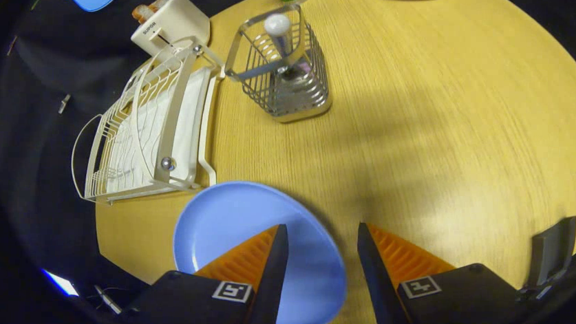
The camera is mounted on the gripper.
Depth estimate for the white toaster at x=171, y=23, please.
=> It's 12.5 inches away.
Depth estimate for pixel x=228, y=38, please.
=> It's 15.7 inches away.
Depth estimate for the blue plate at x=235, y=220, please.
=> It's 8.8 inches away.
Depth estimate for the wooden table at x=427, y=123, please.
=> It's 6.9 inches away.
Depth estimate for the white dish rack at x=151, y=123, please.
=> It's 15.5 inches away.
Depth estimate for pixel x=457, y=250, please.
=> It's 5.2 inches away.
